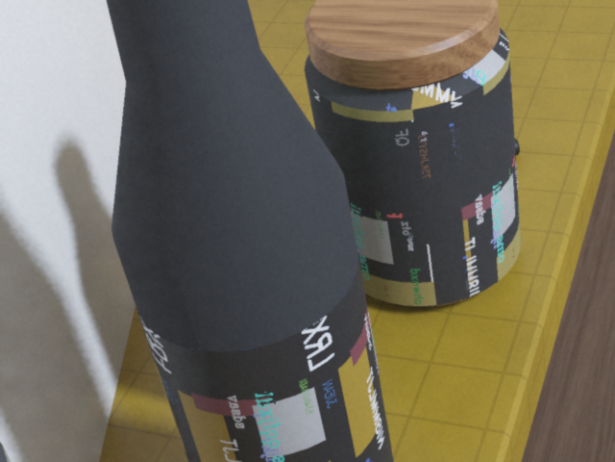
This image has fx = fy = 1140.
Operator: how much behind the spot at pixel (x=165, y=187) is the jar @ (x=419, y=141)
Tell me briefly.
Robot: 135 millimeters more distance.
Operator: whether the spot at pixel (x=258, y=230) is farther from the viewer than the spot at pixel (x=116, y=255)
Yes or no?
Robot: no
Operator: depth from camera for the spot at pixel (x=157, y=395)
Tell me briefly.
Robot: Estimated at 434 millimeters.
